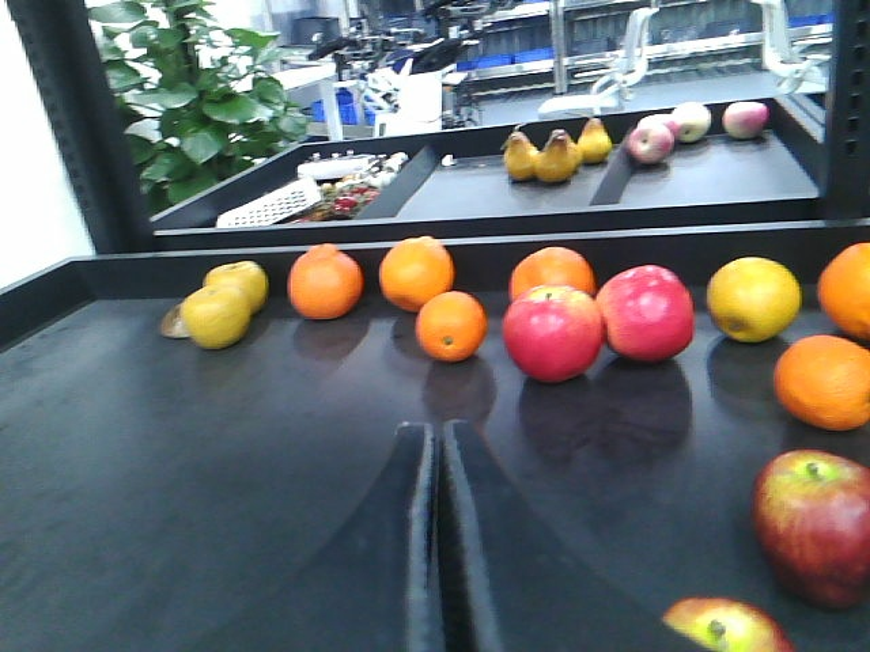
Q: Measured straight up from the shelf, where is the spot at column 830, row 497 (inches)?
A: 3.1 in
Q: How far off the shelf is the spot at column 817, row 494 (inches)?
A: 3.1 in
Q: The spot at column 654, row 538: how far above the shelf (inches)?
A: 0.0 in
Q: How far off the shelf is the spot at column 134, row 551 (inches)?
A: 0.0 in
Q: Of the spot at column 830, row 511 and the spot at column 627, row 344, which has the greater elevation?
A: the spot at column 830, row 511
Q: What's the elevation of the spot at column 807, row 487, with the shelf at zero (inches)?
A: 3.1 in
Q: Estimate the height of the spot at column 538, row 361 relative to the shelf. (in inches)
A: 1.4 in
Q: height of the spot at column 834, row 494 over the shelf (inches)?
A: 3.1 in
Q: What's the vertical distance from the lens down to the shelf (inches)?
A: 13.8 in
